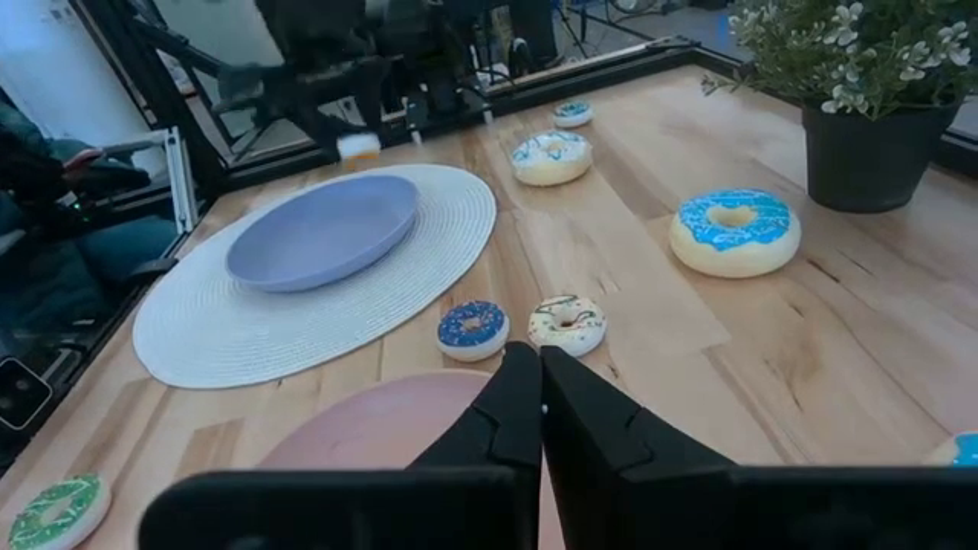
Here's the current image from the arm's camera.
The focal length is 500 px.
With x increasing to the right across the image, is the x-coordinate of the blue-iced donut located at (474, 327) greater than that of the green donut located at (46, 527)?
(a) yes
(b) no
a
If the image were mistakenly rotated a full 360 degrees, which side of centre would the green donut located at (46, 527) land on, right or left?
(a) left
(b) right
a
